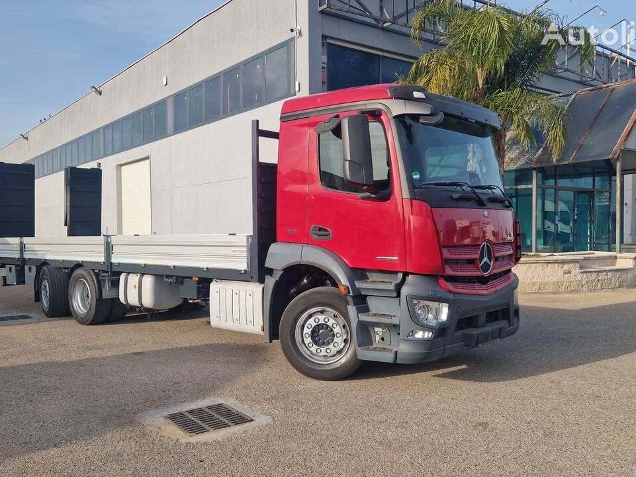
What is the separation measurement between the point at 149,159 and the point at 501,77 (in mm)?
14357

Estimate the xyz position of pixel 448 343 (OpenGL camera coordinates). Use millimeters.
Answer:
(1159, -933, -5108)

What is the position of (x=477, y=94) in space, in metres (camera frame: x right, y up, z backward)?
(3.91, 3.53, -14.12)

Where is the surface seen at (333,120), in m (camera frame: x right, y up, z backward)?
(0.14, 1.13, -5.43)

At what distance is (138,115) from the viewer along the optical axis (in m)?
24.0

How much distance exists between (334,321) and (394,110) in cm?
210

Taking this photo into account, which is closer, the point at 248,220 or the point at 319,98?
the point at 319,98

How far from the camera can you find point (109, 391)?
5264mm

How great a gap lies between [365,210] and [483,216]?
3.77ft

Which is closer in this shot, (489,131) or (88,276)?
(489,131)

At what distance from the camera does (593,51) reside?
15.4m

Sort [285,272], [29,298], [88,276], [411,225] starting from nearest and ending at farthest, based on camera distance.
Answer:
1. [411,225]
2. [285,272]
3. [88,276]
4. [29,298]

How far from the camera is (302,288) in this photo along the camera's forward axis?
604 centimetres

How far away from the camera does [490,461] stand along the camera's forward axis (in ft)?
12.4

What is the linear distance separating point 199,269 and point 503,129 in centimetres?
1011

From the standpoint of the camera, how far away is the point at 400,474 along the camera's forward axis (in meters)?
3.57

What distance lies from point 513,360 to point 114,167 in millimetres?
22994

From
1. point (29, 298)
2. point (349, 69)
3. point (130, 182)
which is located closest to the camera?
point (29, 298)

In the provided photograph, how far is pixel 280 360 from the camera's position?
6.57 metres

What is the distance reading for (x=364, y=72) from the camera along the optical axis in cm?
1663

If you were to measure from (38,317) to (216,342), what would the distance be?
4.24m

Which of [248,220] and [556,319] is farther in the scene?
[248,220]

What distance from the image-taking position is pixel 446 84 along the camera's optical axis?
524 inches
